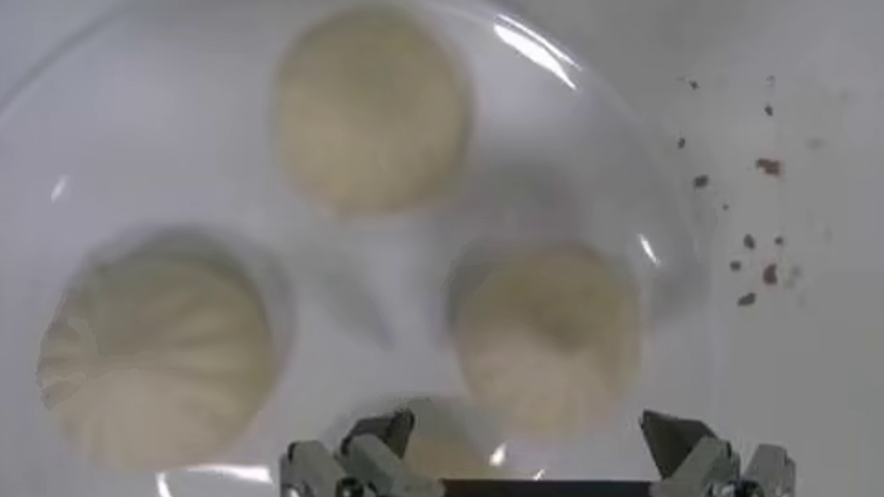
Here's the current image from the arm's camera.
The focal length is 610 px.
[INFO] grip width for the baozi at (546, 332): 0.086m.
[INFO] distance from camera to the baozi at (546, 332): 0.280m.
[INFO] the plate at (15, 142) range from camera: 0.223m.
